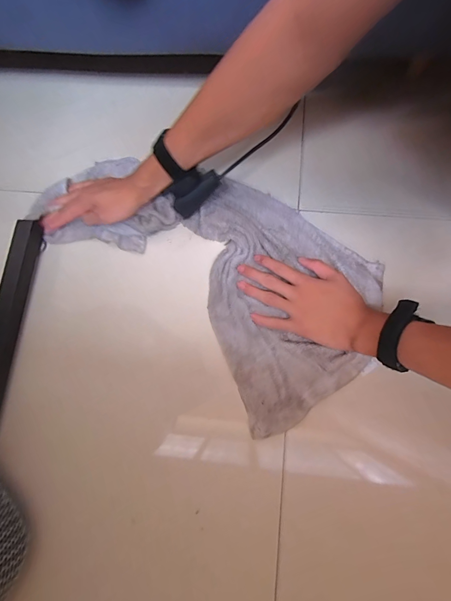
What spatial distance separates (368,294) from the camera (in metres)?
0.41

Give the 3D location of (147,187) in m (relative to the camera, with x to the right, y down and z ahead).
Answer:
(-0.102, -0.148, 0.403)

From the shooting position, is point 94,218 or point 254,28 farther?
point 94,218

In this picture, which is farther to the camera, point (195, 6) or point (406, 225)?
point (406, 225)

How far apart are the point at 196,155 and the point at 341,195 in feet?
0.74

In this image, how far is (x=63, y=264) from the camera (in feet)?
1.51

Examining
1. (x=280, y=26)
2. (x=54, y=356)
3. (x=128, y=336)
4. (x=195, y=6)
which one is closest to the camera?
(x=280, y=26)

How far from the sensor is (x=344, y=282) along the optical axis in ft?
1.28

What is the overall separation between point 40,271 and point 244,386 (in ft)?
1.10

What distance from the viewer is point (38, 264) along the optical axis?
17.59 inches

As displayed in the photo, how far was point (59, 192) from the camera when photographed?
458 mm

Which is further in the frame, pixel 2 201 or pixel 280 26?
pixel 2 201

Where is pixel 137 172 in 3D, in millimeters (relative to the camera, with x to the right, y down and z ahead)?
(-115, -167, 402)

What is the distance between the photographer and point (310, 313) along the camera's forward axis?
0.38 metres

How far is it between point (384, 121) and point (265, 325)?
0.37 metres

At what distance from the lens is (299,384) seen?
1.279ft

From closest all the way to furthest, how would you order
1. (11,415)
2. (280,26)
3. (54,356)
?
(280,26), (11,415), (54,356)

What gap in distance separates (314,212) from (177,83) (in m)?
0.32

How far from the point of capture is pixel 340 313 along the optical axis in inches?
14.68

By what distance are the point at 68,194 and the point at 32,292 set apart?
154 millimetres

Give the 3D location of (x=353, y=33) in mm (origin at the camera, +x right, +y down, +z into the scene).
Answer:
(101, -210, 242)

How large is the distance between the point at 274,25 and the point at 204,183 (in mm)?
172

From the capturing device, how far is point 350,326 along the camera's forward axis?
367mm
